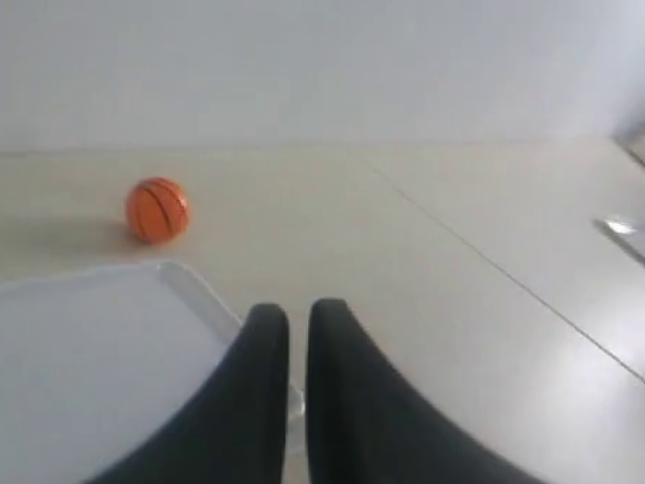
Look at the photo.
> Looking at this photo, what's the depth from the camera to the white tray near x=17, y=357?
483 millimeters
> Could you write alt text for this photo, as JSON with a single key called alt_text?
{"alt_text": "A robot gripper's dark fingers over a pale table with a white tray and a small orange ball with dark lines."}
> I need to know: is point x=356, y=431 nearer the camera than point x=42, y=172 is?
yep
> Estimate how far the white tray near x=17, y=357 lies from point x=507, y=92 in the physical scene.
1099 millimeters
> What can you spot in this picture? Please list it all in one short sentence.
I can see a small ball, a shallow tray, a pale tabletop, a light wall and two dark gripper fingers.
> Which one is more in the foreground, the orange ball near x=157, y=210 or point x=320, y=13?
the orange ball near x=157, y=210
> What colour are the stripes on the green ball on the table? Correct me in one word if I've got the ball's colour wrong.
Orange
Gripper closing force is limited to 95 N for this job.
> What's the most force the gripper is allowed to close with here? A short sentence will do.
The gripper's closing force is limited to 95 N.
